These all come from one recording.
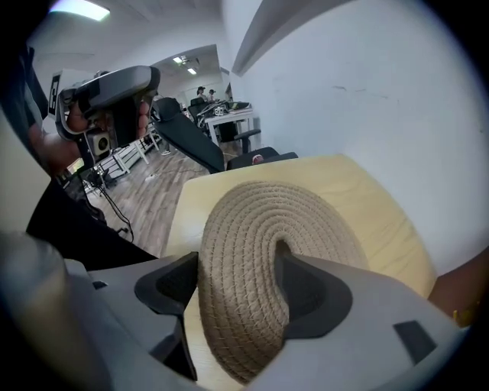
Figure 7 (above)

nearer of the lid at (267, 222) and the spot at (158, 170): lid at (267, 222)
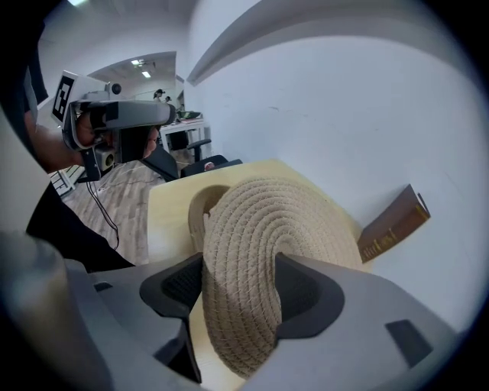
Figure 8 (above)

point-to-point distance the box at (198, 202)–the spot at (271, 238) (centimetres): 18.8
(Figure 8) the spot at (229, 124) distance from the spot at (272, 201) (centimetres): 105.6
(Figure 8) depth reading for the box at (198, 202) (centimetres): 24.1
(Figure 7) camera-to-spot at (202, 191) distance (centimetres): 31.4
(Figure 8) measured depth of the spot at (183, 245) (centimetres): 24.6
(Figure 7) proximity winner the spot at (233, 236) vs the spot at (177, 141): spot at (233, 236)
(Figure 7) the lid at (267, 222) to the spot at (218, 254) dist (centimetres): 5.2
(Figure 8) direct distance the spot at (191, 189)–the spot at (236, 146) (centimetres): 71.3
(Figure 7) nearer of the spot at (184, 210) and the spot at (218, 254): spot at (218, 254)
